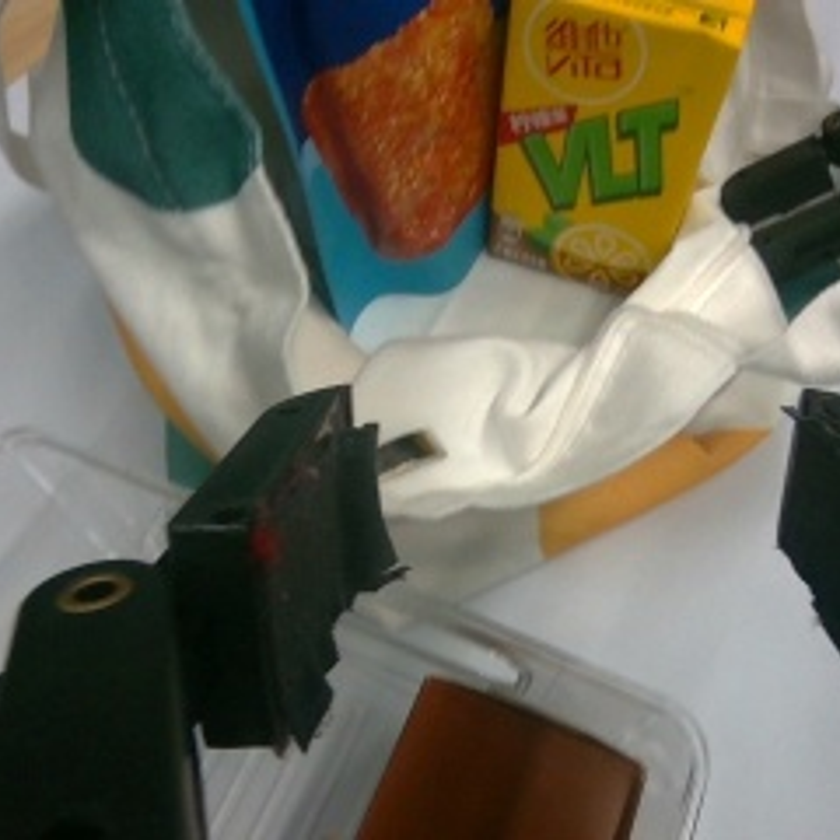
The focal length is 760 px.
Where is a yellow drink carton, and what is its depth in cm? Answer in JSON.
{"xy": [621, 64], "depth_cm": 20.8}
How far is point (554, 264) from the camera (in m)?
0.280
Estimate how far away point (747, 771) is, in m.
0.208
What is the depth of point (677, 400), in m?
0.173
